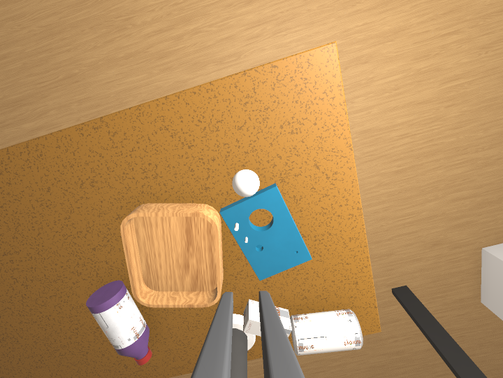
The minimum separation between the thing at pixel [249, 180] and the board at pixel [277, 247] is 0.6 cm.
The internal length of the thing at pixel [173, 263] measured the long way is 17.2 cm.
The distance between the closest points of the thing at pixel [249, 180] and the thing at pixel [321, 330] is 26.0 cm.
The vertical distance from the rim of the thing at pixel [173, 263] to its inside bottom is 3.3 cm.
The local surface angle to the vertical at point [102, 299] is 0°.
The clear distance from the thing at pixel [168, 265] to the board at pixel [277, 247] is 0.7 cm.
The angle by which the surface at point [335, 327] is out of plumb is 31°.
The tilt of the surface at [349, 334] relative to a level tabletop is 34°.
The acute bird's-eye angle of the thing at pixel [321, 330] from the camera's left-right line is 8°.
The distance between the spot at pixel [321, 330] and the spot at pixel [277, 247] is 17.2 cm.
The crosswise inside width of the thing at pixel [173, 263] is 14.3 cm.
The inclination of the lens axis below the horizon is 71°.
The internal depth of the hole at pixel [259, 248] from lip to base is 1.1 cm.
